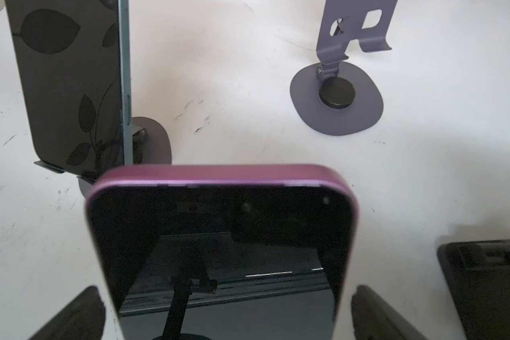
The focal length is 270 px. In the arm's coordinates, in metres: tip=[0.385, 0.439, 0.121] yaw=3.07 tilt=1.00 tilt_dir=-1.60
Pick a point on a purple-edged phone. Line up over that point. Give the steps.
Purple-edged phone: at (222, 244)
Where the gripper would land: (225, 300)
Offset right in the image ≈ 0.000 m
Offset up in the image ≈ 0.011 m
Image right, in the arm's axes = (cos(yaw), sin(yaw)) = (cos(3.07), sin(3.07)) = (-0.997, 0.072)
Image up, in the arm's axes = (-sin(yaw), cos(yaw)) = (-0.072, -0.997)
Move = offset right × image right + offset up × image up = 0.000 × (-0.997, 0.072) + 0.011 × (-0.072, -0.997) = (-0.001, -0.011) m
Target = tip + move = (0.385, 0.439) + (-0.001, -0.011) = (0.384, 0.428) m
Distance to move = √((-0.001)² + (-0.011)²) = 0.011 m
Lined up before the move (within 0.02 m)? 0.011 < 0.02, so yes
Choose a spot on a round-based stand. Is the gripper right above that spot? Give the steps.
Round-based stand: at (354, 114)
Where the gripper would land: (225, 300)
Offset right in the image ≈ 0.113 m
Offset up in the image ≈ 0.146 m
Image right, in the arm's axes = (cos(yaw), sin(yaw)) = (cos(3.07), sin(3.07)) = (-0.997, 0.072)
Image up, in the arm's axes = (-sin(yaw), cos(yaw)) = (-0.072, -0.997)
Move = offset right × image right + offset up × image up = 0.113 × (-0.997, 0.072) + 0.146 × (-0.072, -0.997) = (-0.123, -0.137) m
Target = tip + move = (0.385, 0.439) + (-0.123, -0.137) = (0.262, 0.302) m
Distance to move = √((-0.123)² + (-0.137)²) = 0.184 m
Lined up (within 0.02 m)? 0.184 ≥ 0.02, so no
